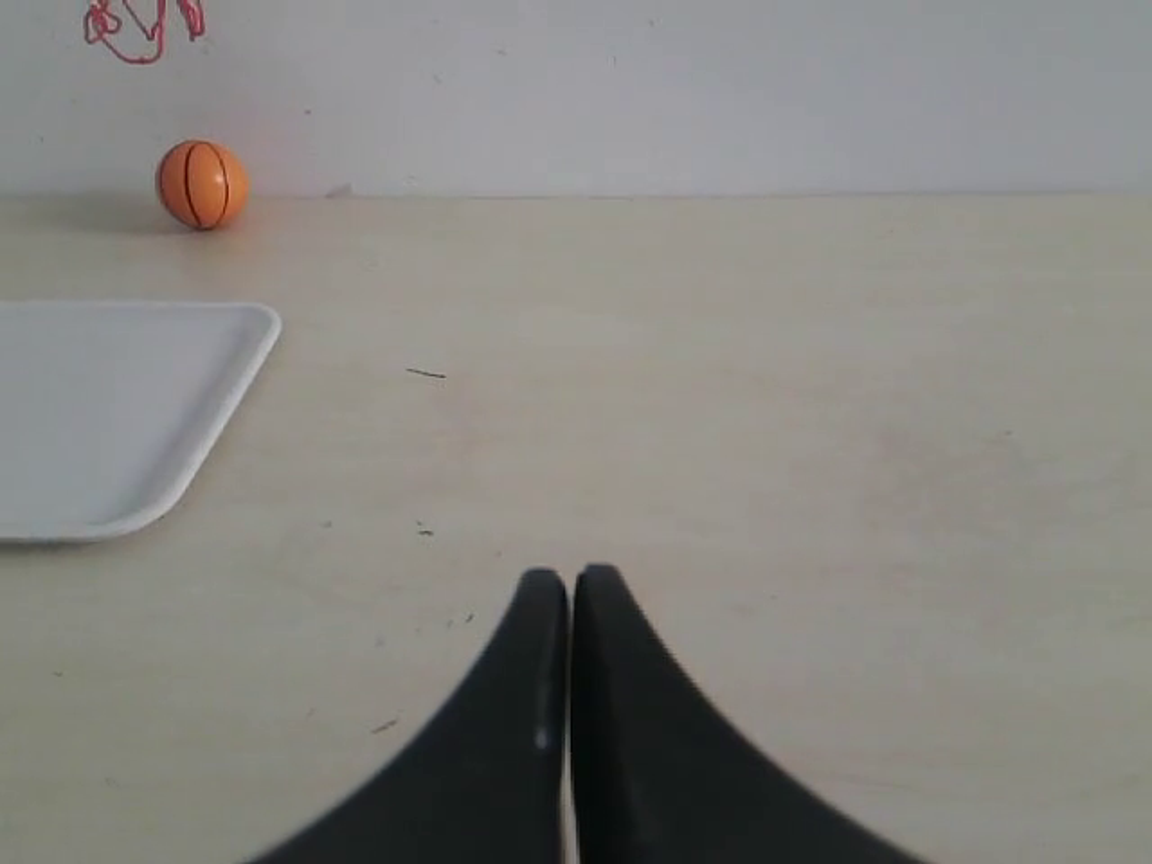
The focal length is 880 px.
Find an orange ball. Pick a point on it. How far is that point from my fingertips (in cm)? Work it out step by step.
Where the fingertips would meet: at (569, 632), depth ≈ 12.0 cm
Orange ball: at (202, 180), depth ≈ 60.1 cm
Forward = object depth - fingertip depth = 60.1 - 12.0 = 48.1 cm
Right of the fingertips ≈ -24.9 cm
Down from the fingertips ≈ -17.7 cm
Distance = √(forward² + right² + down²) = √(48.1² + (-24.9)² + (-17.7)²) = 57.0 cm
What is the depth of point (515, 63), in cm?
61.6
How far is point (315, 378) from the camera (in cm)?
47.5
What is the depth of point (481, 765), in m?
0.072
